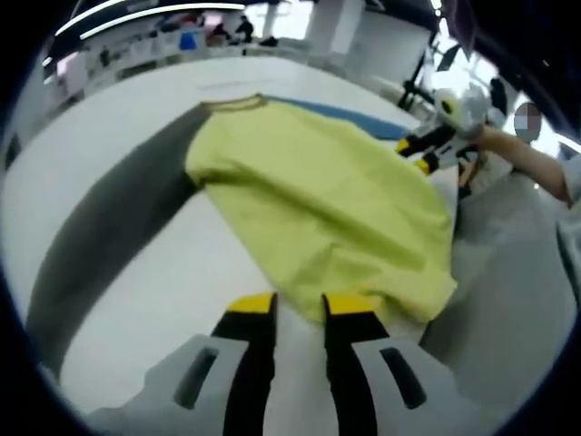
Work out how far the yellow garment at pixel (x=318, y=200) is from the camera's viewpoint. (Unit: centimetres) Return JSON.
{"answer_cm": 17.3}

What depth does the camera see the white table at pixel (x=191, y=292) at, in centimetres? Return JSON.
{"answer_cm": 10.8}

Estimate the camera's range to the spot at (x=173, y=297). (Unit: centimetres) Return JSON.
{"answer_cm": 10.2}

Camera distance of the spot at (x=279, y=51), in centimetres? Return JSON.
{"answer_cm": 185.0}

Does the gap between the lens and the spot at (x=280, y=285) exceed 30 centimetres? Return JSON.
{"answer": false}

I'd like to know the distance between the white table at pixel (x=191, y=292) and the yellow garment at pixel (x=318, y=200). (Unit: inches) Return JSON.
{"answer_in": 5.1}

